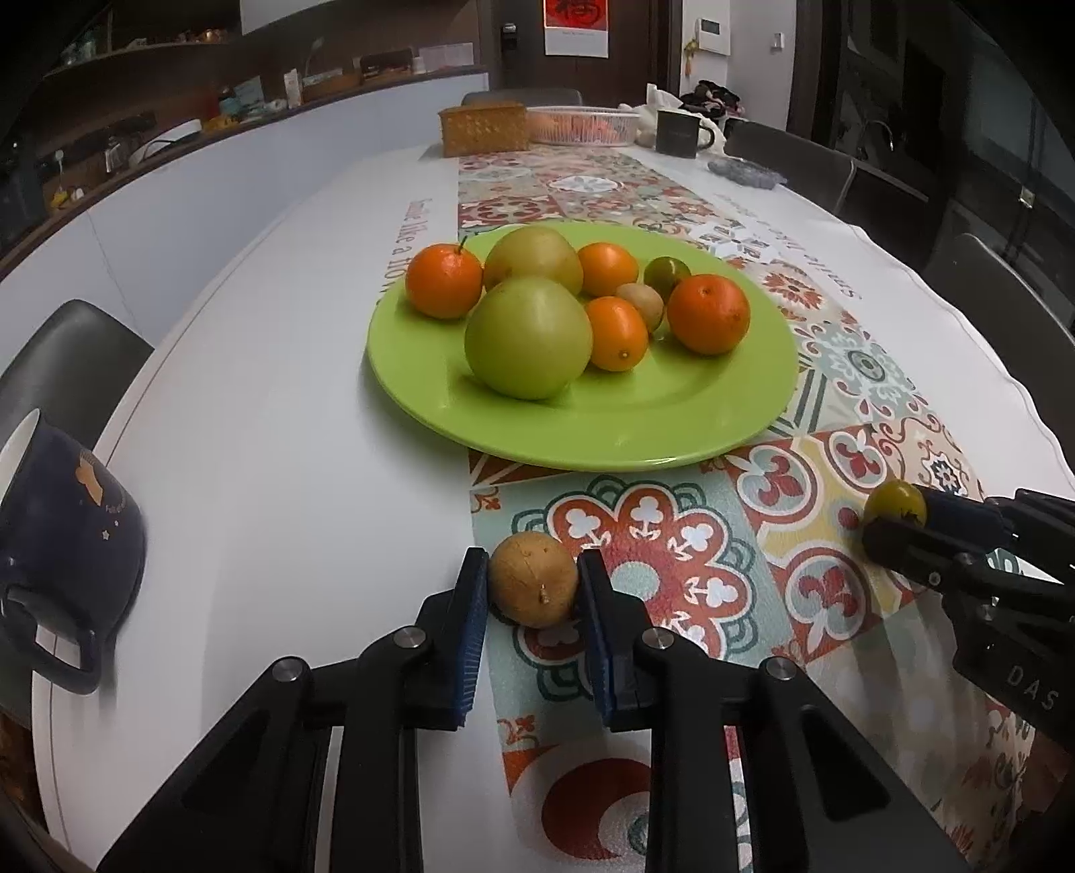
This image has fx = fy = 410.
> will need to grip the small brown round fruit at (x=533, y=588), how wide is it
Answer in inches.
1.0 inches
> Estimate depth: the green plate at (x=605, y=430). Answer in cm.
14.6 centimetres
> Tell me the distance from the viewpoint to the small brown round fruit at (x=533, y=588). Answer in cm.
10.5 centimetres
